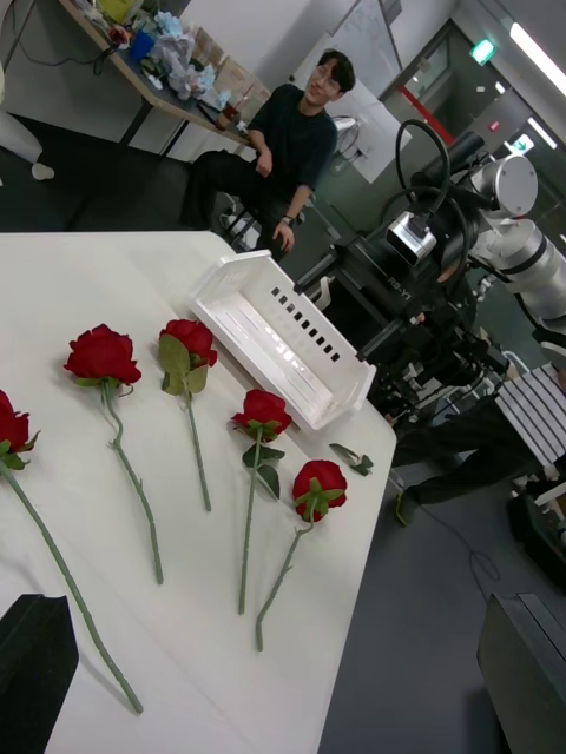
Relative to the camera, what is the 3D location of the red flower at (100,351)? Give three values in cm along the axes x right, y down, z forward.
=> -21.4, -3.1, 55.1
